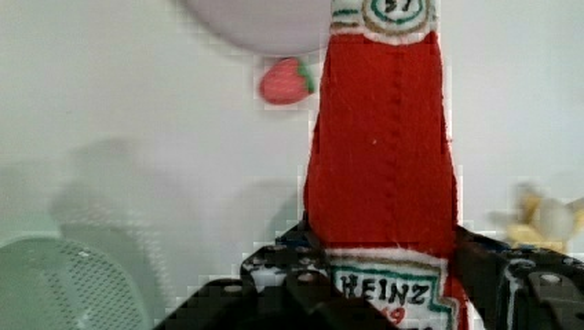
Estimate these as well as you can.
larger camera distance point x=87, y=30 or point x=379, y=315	point x=87, y=30
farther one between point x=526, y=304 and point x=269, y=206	point x=269, y=206
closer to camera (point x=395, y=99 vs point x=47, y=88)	point x=395, y=99
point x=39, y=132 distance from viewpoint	45.6 cm
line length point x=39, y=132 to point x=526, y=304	48.6 cm
